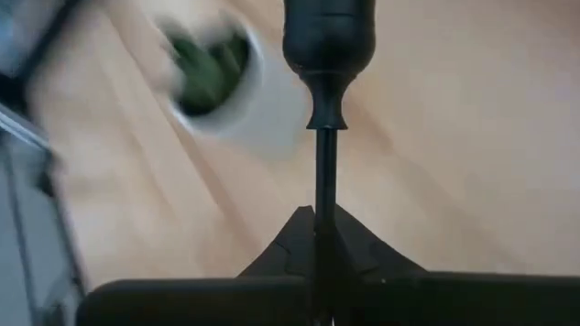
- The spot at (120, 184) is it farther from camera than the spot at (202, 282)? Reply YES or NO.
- YES
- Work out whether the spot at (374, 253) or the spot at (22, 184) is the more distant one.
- the spot at (22, 184)
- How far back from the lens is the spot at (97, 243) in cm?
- about 32.4 centimeters
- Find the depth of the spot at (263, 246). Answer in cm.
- about 22.9 centimeters
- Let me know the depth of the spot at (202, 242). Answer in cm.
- about 25.6 centimeters
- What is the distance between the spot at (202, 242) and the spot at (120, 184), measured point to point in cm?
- about 13.6 centimeters
